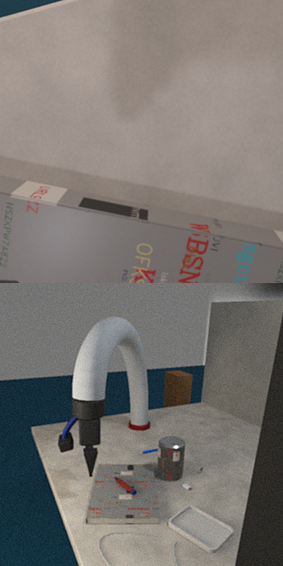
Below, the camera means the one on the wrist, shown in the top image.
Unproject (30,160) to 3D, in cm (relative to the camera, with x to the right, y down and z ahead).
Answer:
(-4.8, 0.8, 13.9)

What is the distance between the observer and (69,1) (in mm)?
127

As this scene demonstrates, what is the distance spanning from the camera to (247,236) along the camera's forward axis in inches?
5.07

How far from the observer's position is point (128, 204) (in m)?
0.137

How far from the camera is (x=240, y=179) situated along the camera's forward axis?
137mm

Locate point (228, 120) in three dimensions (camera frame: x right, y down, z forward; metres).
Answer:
(0.036, -0.009, 0.132)

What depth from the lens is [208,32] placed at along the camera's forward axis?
126 millimetres

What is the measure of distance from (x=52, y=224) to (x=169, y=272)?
5.0cm

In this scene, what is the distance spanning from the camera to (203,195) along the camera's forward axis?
13.9cm

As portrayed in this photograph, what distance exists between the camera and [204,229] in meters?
0.127

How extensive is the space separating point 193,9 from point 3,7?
0.737 metres

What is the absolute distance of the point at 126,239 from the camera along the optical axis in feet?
0.415

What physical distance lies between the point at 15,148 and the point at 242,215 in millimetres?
102

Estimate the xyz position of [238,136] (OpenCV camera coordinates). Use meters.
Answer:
(0.040, -0.002, 0.133)

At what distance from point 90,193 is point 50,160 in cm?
2.2

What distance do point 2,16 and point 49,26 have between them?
0.711m

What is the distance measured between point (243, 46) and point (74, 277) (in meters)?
0.115

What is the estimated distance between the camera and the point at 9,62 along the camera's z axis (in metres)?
0.132
